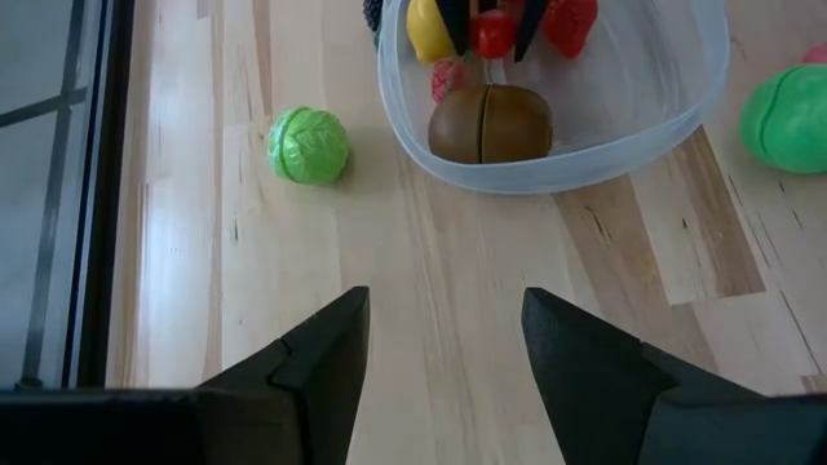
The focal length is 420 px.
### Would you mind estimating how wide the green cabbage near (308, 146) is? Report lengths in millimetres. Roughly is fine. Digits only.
51

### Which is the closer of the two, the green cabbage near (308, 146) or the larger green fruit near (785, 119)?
larger green fruit

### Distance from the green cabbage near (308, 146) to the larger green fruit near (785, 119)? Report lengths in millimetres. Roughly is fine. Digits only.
240

